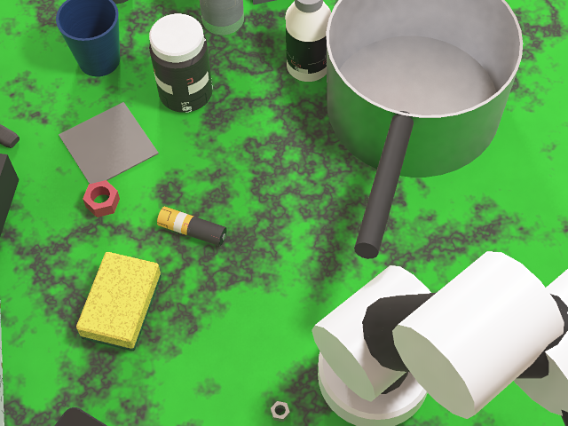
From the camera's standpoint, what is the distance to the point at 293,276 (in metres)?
1.038

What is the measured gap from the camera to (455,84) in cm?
114.9

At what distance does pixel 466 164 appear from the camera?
109.9cm

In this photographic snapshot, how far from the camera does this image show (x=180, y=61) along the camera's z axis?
106.0cm

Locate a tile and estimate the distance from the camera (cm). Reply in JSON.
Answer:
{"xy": [108, 144], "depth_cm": 111.9}

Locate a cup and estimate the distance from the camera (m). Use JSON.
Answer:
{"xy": [89, 25], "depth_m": 1.162}

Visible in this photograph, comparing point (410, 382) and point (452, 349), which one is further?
point (410, 382)

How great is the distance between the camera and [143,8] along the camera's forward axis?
3.994 feet

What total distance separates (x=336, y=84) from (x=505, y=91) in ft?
0.554

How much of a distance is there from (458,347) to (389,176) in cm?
29.3

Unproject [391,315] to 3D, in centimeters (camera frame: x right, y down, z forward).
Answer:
(8.5, 8.0, 80.2)

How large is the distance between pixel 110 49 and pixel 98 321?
1.052 ft

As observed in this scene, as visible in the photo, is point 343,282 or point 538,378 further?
point 343,282

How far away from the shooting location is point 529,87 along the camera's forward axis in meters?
1.150

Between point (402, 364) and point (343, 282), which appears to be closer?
point (402, 364)

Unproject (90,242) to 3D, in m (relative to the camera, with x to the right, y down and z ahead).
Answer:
(-0.201, 0.031, 1.061)

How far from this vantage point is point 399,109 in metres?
1.133

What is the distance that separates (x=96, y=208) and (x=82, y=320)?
0.434 feet

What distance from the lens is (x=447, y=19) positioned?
1.148 meters
